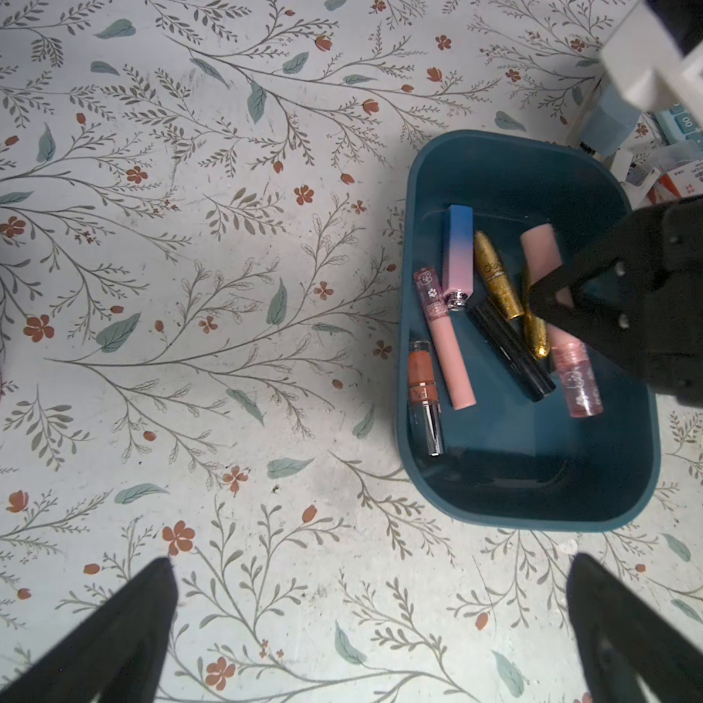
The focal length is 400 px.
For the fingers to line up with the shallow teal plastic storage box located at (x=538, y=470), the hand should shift 126 mm to the right.
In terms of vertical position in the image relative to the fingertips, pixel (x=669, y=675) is further down.
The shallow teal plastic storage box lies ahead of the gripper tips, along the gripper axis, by 159 mm.
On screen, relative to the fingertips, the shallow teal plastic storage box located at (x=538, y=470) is higher.
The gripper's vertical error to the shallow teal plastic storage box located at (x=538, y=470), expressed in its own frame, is 116 mm down.
